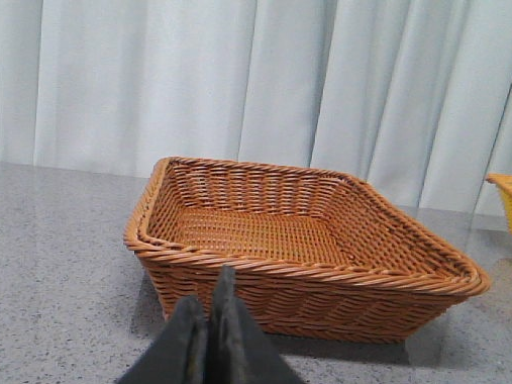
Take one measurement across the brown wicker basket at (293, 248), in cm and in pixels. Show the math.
Physical size ≈ 23.7 cm
Opposite edges: (125, 231), (484, 272)
Size in the image = √((484 − 125)² + (272 − 231)²) = 361 px
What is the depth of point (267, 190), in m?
0.614
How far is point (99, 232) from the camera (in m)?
0.517
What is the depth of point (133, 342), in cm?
32.1
